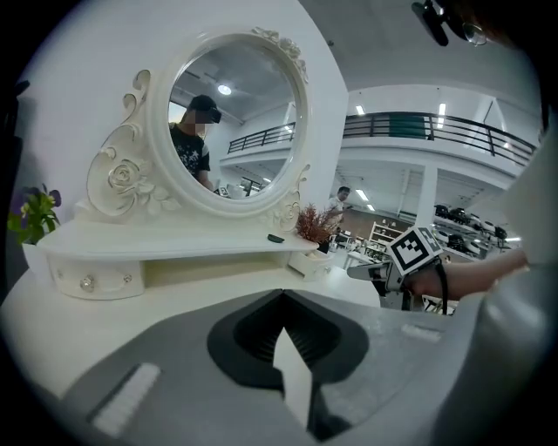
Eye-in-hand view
### Range to the spot at [299, 334]? In m, please. Return JSON.
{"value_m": 0.08}

### From where this photo was taken, how far away is the spot at [179, 278]? In m, please. Return JSON.
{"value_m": 0.23}

### How far off is the spot at [244, 280] from whoever took this picture? In m, please. Return JSON.
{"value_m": 0.31}

### At what distance from the camera does the spot at [372, 118] appear? In m, please. Return JSON.
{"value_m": 2.06}

